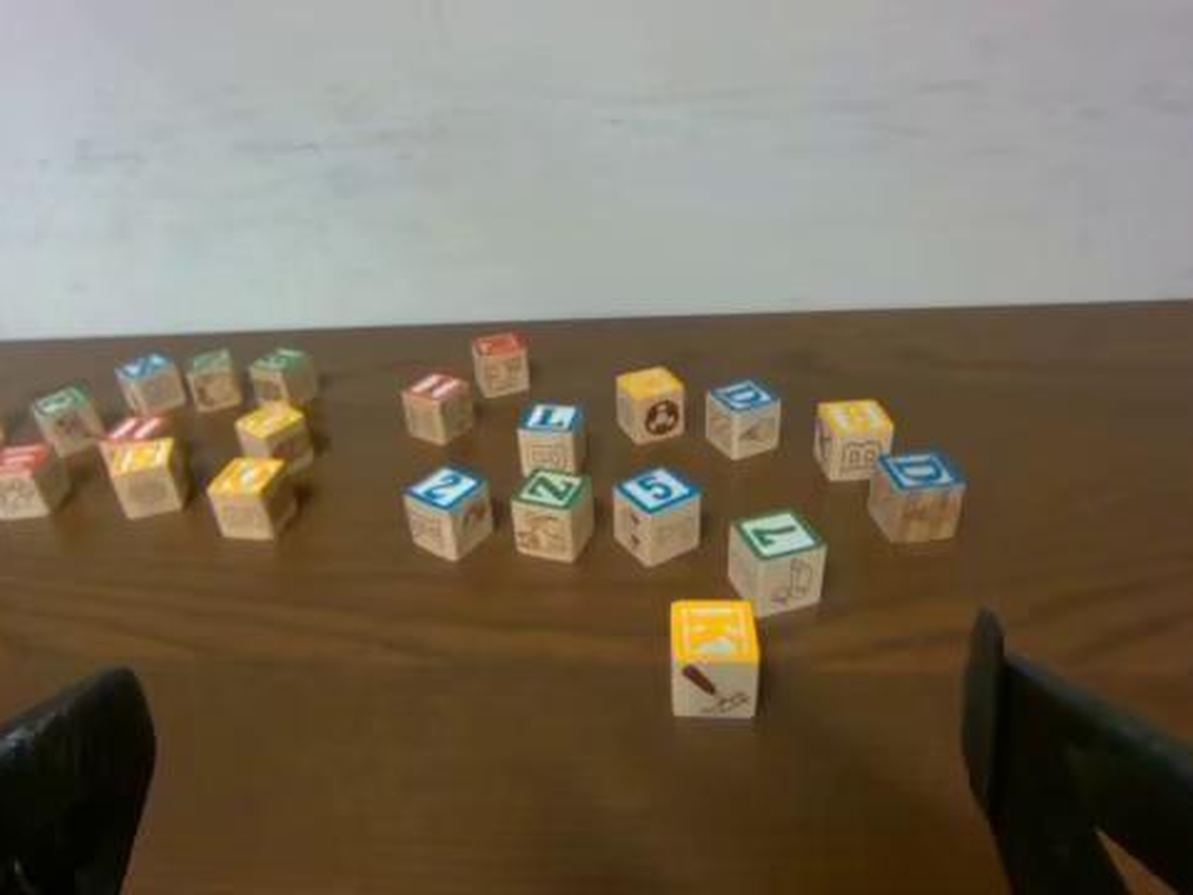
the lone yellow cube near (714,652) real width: 3.0 centimetres
